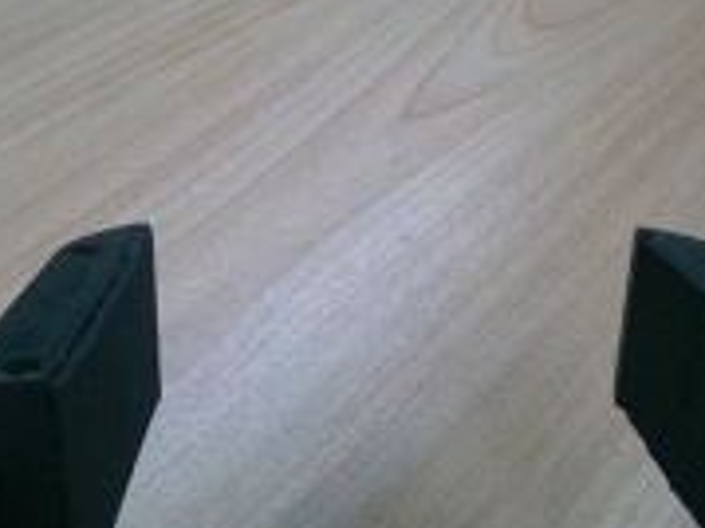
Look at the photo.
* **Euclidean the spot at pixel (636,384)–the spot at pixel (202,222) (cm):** 9.0
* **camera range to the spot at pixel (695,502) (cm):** 8.9
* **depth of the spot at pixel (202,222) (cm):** 16.2
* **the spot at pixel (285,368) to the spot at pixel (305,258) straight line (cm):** 2.4
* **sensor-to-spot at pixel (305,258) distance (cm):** 15.9
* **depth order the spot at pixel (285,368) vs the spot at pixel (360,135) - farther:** spot at pixel (360,135)
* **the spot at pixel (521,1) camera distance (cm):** 21.4
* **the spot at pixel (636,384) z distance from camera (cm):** 10.0
